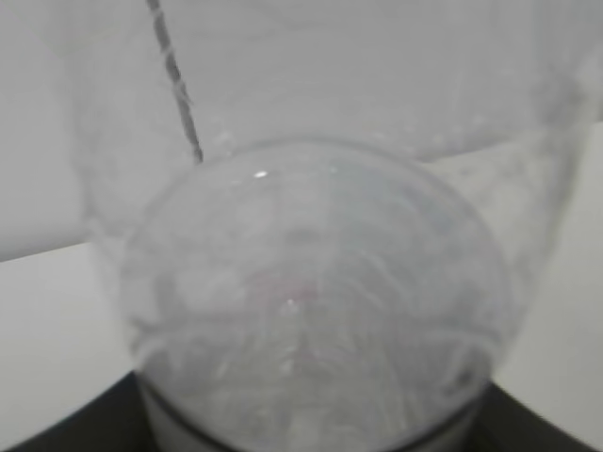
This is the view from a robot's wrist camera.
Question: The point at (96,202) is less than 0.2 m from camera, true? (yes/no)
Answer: No.

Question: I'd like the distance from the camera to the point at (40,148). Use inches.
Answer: 13.5 in.

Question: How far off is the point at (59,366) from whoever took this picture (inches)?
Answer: 10.9 in.

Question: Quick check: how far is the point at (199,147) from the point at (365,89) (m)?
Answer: 0.143 m.

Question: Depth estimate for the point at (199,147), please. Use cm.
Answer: 38.1 cm.

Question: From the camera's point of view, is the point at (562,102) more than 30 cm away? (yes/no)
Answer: Yes.

